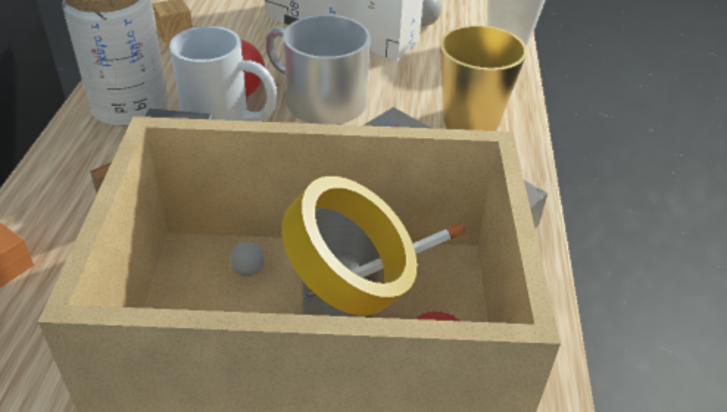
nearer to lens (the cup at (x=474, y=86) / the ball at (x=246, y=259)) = ball
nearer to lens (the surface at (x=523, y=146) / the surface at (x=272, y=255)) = surface at (x=272, y=255)
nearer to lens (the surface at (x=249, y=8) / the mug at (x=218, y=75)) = mug at (x=218, y=75)
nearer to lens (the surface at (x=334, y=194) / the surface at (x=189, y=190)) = surface at (x=334, y=194)
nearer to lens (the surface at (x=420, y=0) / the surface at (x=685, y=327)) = surface at (x=420, y=0)
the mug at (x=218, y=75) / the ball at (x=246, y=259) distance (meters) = 0.195
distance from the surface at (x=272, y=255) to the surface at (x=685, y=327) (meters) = 1.110
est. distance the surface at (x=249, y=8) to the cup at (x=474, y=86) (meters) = 0.391
